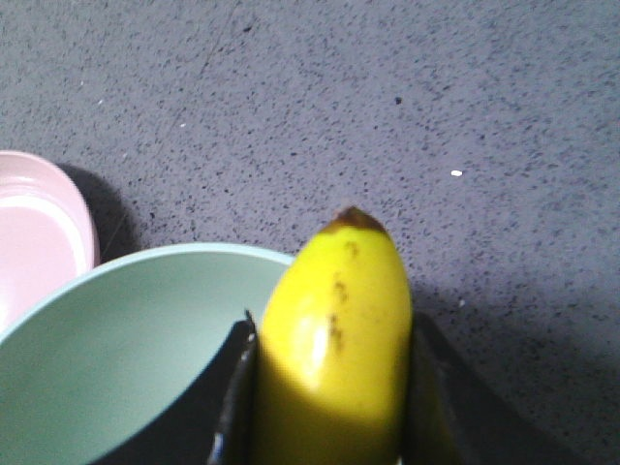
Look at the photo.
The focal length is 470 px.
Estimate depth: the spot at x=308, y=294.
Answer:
The camera is 10.6 cm from the spot at x=308, y=294.
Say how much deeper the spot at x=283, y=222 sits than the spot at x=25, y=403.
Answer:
The spot at x=283, y=222 sits 8.4 cm further back.
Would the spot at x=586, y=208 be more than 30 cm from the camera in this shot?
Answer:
nope
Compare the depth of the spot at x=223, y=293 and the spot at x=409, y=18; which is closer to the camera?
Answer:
The spot at x=223, y=293, it seems.
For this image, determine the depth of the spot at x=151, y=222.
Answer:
The depth is 28.9 cm.
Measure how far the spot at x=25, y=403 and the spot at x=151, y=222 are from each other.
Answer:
It comes to 12.7 cm.
